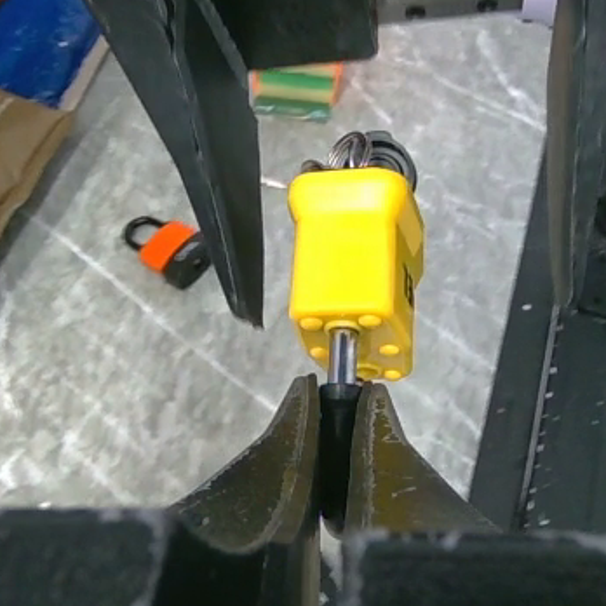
the small orange padlock at [175, 251] width, estimated (cm) ... 4.2
